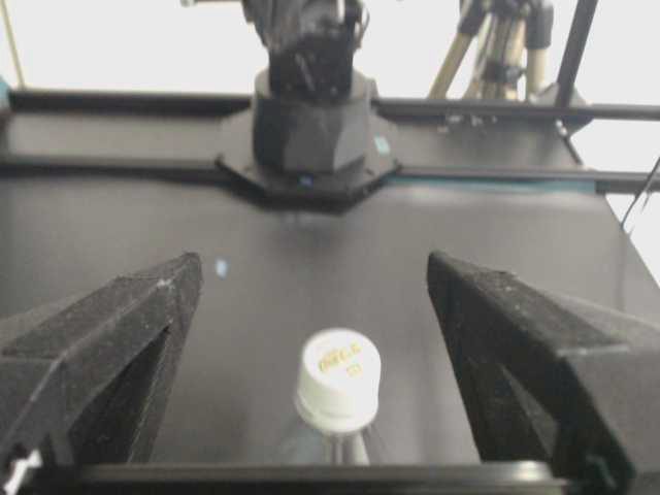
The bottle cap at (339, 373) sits 0.211 m from the camera.
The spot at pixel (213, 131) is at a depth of 0.684 m.
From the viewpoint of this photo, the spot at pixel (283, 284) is 0.496 m away.
